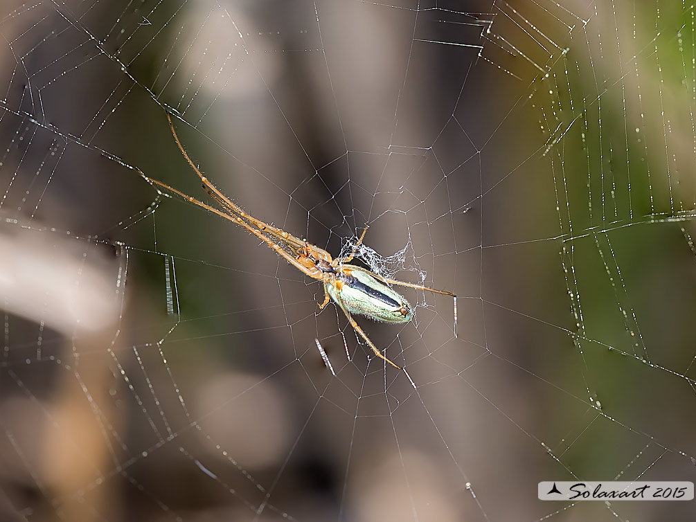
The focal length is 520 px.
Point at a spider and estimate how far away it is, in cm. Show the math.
Location: (318, 263)
Edges: (140, 172), (457, 319)
Span in the image = sqrt((457 - 140)**2 + (319 - 172)**2) = 349 px
Real span ~ 2.6 cm
Distance = focal length * real span / span in the image = 520 * 2.6 / 349 = 3.9 cm
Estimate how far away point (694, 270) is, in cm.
3.9
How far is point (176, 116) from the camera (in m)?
0.038
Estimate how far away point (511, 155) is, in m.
0.040
